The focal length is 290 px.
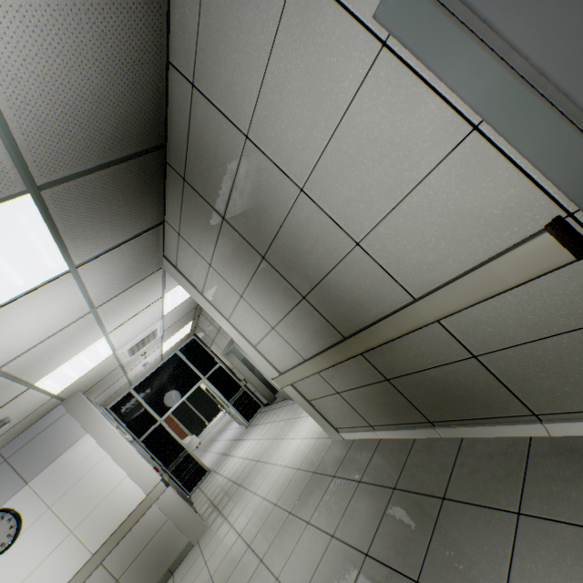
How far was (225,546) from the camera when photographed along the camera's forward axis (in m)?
3.96

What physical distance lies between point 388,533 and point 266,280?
7.03ft

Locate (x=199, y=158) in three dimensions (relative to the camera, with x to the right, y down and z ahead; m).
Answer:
(-0.70, -1.03, 2.24)

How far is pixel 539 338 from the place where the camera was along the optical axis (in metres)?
1.46

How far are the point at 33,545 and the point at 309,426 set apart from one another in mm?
4333

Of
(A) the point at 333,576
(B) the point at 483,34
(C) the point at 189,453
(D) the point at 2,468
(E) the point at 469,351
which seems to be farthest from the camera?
(C) the point at 189,453

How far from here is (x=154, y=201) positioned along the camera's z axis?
9.21 feet

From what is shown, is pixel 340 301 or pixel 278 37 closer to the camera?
pixel 278 37

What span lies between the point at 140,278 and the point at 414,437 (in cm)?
360

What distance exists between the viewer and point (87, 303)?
3301mm

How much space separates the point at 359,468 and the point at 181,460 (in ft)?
22.7

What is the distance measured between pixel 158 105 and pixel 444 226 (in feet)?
6.70

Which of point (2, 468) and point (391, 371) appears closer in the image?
point (391, 371)

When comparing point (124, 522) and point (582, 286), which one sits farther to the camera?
point (124, 522)

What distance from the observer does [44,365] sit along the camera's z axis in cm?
358

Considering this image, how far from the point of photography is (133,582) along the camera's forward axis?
14.6 feet

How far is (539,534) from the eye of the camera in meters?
1.42

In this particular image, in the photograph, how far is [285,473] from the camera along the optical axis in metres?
4.25

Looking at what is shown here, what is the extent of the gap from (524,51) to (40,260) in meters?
3.07

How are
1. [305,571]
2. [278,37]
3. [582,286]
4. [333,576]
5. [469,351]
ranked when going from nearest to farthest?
1. [582,286]
2. [278,37]
3. [469,351]
4. [333,576]
5. [305,571]

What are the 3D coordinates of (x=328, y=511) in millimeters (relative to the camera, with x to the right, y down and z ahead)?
(356, 2124, 2814)

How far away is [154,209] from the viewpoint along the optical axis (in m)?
2.90

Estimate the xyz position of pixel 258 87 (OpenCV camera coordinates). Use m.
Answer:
(-0.18, -1.12, 1.60)
